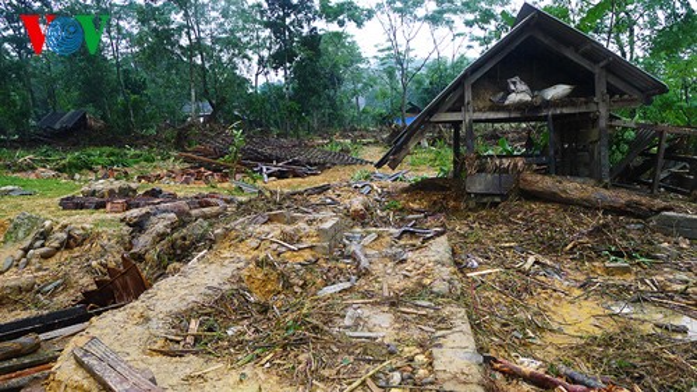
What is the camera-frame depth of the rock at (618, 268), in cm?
496.1
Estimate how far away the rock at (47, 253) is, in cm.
706.2
